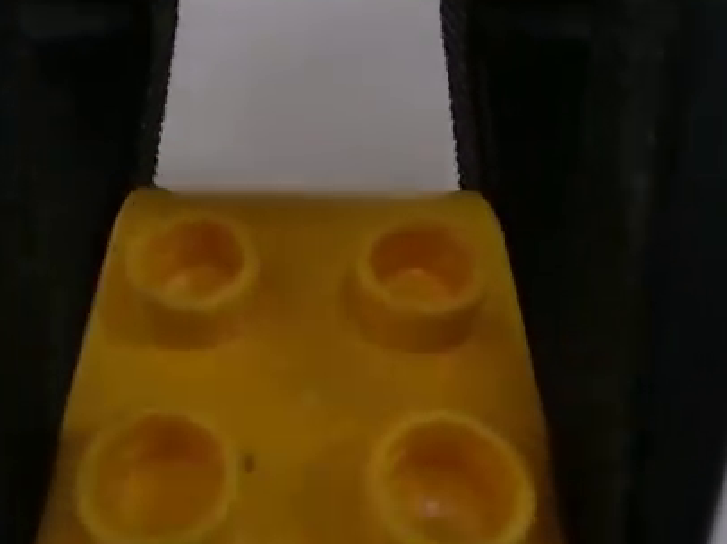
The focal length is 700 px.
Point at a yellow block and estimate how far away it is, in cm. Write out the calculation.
Location: (301, 521)
Endpoints: (59, 454), (547, 454)
Size in pixels = 547 − 59 = 488 px
Physical size ≈ 3.2 cm
Distance = focal length × physical size ÷ size in pixels = 700 × 3.2 ÷ 488 = 4.6 cm
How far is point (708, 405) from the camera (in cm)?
3.7
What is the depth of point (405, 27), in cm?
19.8
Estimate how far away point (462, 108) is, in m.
0.081
